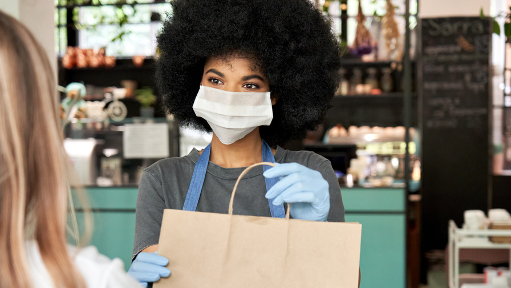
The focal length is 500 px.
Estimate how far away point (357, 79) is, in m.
4.65
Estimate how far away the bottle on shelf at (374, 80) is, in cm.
462.5
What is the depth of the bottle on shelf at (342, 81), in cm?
458.2
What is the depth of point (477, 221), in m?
2.83
